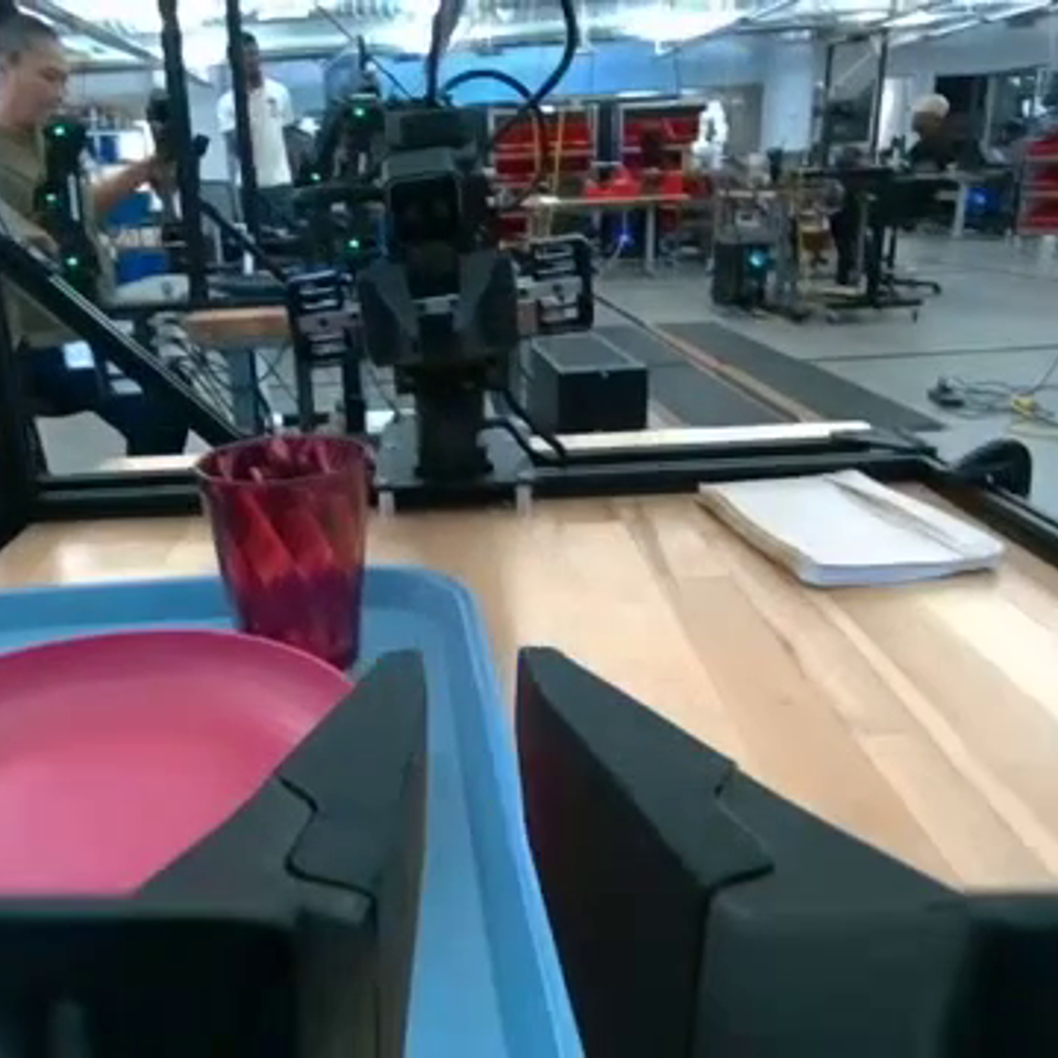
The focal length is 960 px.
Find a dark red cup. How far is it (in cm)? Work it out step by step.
Location: (277, 533)
Endpoints: (218, 552), (362, 552)
Apparent size = 362 − 218 = 144 px
Physical size ≈ 7.1 cm
Distance from the camera = focal length × physical size ÷ apparent size = 960 × 7.1 ÷ 144 = 47.3 cm
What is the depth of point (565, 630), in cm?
54.3
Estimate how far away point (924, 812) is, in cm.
37.6
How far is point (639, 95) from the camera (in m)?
5.321
